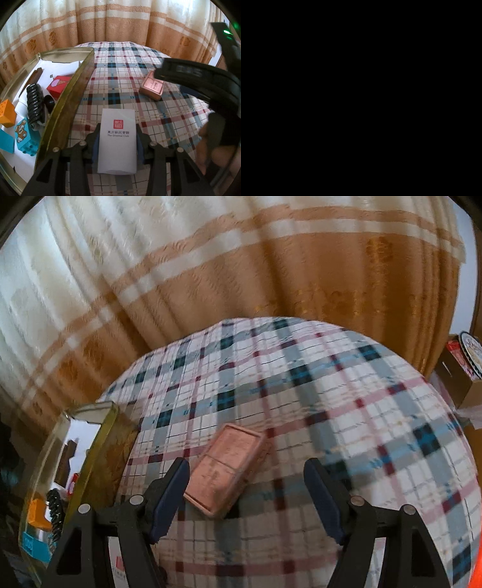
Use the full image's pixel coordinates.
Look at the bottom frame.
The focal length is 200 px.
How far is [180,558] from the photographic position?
0.10 metres

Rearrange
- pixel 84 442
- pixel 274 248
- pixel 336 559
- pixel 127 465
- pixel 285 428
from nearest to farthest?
pixel 336 559 < pixel 285 428 < pixel 127 465 < pixel 84 442 < pixel 274 248

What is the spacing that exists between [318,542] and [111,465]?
0.21 meters

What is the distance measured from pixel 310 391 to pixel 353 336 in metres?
0.10

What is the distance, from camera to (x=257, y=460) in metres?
0.14

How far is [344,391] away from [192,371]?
0.20 metres

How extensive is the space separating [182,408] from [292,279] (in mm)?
303

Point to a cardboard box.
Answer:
[467, 383]

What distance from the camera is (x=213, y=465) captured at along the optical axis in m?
0.14

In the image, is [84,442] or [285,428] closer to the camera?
[285,428]

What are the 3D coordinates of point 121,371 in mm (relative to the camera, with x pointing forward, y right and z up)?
(495, -346, 67)

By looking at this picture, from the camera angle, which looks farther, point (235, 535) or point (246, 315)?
point (246, 315)

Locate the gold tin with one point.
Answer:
[93,463]

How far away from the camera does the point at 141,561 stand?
0.04 metres

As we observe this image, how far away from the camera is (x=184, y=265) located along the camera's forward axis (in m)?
0.29

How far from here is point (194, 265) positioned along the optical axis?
29.6 centimetres

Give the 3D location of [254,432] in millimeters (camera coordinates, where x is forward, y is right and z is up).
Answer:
(148, 10, -31)

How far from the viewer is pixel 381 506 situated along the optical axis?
3.36 inches

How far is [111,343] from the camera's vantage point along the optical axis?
17.92 inches
